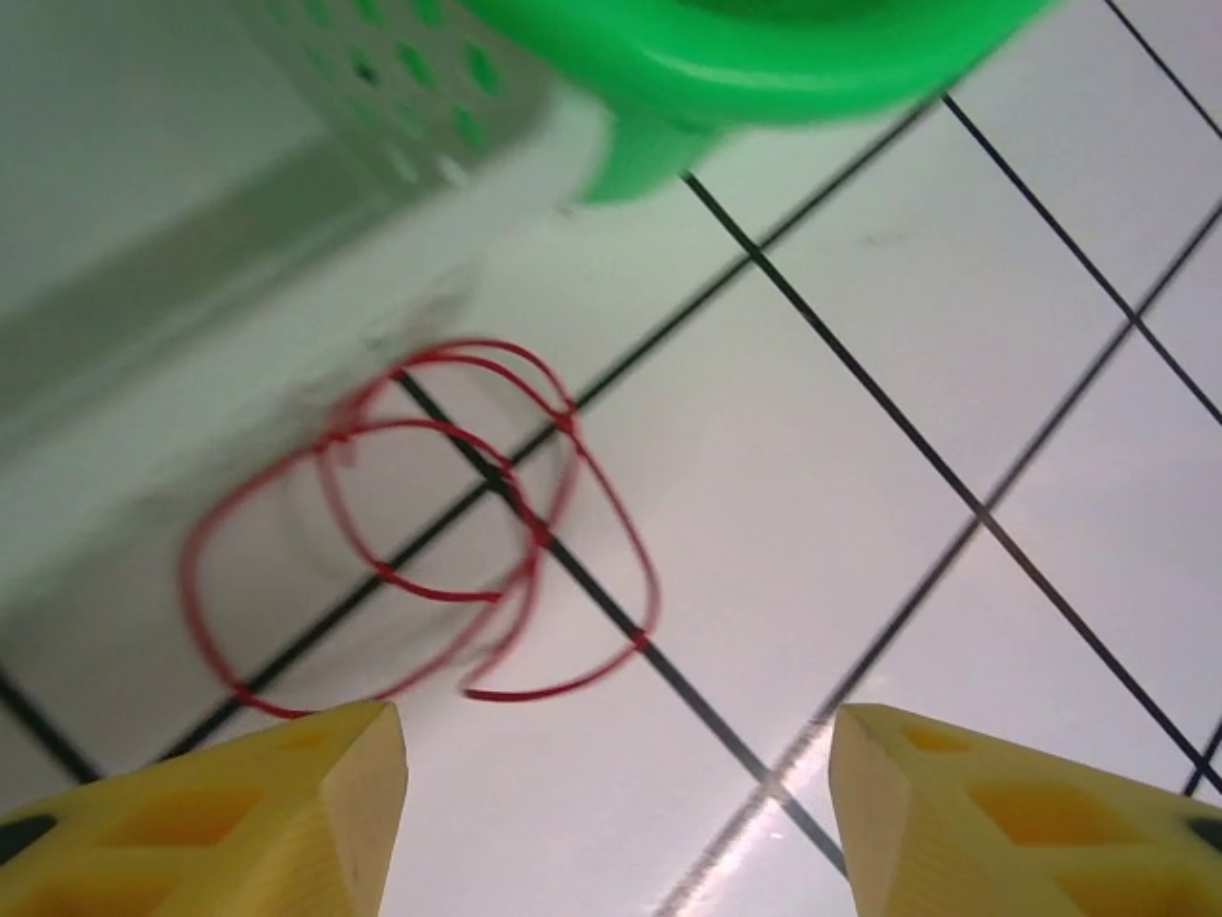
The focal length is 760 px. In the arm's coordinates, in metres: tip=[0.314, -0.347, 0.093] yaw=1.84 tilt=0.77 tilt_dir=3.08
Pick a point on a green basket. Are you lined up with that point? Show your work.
Green basket: at (690, 71)
Spot straight below the gripper: (506, 703)
Gap right in the image ≈ 0.005 m
Gap up in the image ≈ 0.087 m
Image right, in the arm's axes = (cos(yaw), sin(yaw)) = (cos(1.84), sin(1.84)) = (-0.266, 0.964)
Image up, in the arm's axes = (-sin(yaw), cos(yaw)) = (-0.964, -0.266)
Move = gap right * image right + gap up * image up = 0.005 * (-0.266, 0.964) + 0.087 * (-0.964, -0.266) = (-0.085, -0.018) m
Goal = tip + move = (0.314, -0.347) + (-0.085, -0.018) = (0.229, -0.365) m
Length of the move = sqrt((-0.085)^2 + (-0.018)^2) = 0.087 m
Lined up (within 0.02 m)? 0.087 >= 0.02, so no
